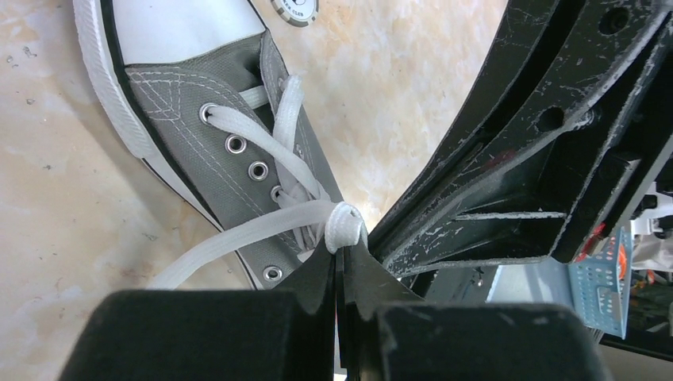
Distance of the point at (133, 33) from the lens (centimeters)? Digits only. 12.6
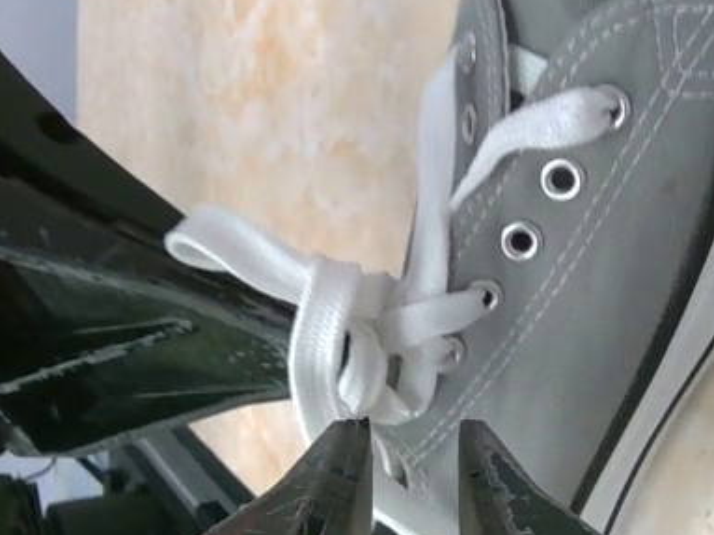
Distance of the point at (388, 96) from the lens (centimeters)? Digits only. 29.6
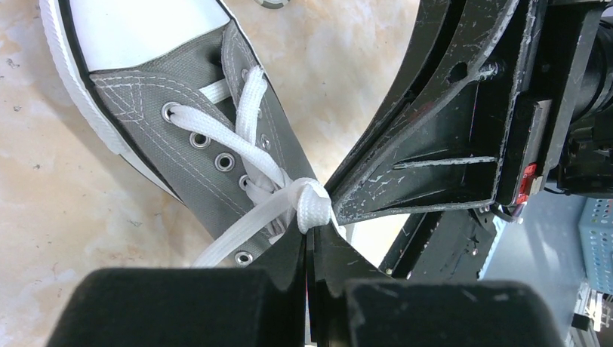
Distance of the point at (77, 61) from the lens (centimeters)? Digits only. 13.0
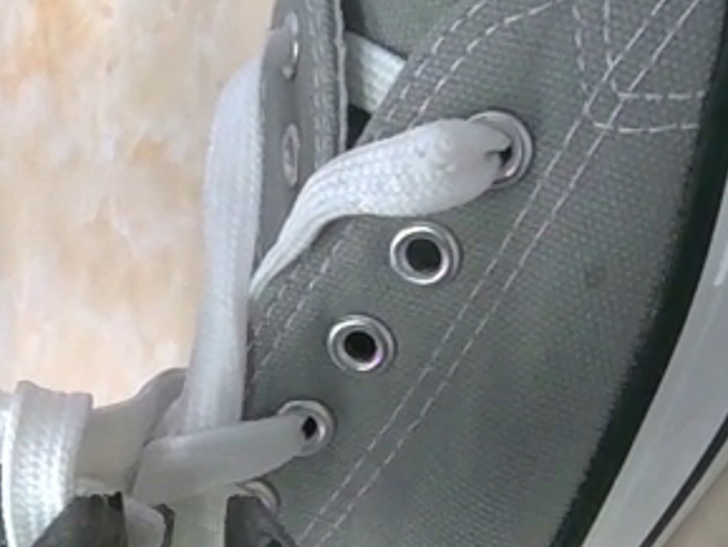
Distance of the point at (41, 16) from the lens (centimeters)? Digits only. 35.3
